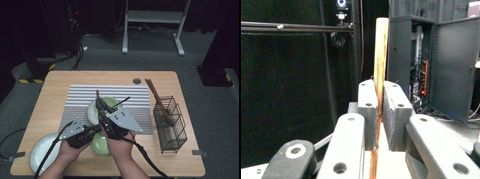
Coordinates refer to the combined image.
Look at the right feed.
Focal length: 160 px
The surface at (351, 81) and the chopstick at (380, 56) are 1.46 metres apart.
The chopstick at (380, 56) has a depth from the camera of 0.09 metres.
Comparing the surface at (351, 81) with the surface at (387, 9), the object at greater depth is the surface at (351, 81).
Comparing how far the surface at (354, 9) and the surface at (278, 118) are from the camera, the nearer is the surface at (278, 118).
